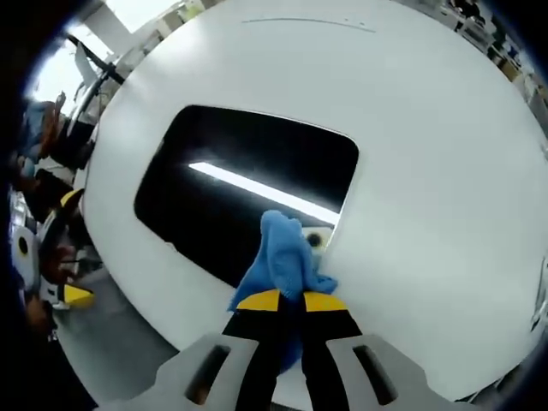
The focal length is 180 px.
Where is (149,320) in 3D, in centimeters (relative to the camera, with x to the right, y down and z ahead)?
(-17.6, 14.5, 15.3)

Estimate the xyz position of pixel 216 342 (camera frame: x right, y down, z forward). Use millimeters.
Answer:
(-26, 50, 51)

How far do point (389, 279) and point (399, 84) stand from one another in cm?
22.5

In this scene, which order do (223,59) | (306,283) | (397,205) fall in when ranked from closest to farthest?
1. (306,283)
2. (397,205)
3. (223,59)

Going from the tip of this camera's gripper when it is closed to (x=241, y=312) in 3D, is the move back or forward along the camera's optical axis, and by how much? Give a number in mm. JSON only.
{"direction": "back", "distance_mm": 52}

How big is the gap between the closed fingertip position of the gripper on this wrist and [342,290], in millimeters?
37

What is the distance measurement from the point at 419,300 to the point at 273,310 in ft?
0.451

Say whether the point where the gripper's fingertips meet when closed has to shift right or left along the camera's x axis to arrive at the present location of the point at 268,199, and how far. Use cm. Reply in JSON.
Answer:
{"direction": "left", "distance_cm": 2.4}

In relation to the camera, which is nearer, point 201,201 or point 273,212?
point 273,212

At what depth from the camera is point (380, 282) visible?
0.411ft

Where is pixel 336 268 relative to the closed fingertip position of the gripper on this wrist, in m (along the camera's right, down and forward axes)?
(0.031, -0.009, 0.006)

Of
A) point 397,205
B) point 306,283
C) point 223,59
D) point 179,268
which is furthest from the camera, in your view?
point 223,59

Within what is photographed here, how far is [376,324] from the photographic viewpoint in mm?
119

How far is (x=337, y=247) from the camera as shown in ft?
0.447

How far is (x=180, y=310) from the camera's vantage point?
14.8cm

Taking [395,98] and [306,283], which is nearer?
[306,283]

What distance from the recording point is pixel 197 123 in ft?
0.575

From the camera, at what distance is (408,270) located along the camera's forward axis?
0.401ft

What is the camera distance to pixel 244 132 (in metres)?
0.161

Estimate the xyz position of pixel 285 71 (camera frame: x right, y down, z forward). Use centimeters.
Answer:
(0.2, -17.1, 17.6)

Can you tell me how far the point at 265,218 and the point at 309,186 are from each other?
4.6 centimetres

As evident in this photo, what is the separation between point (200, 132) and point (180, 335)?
232 mm

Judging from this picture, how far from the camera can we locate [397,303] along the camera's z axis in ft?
0.390

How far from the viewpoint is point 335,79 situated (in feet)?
0.537

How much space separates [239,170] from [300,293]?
0.112 metres

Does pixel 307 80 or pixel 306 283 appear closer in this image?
pixel 306 283

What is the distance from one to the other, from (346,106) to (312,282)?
0.542 feet
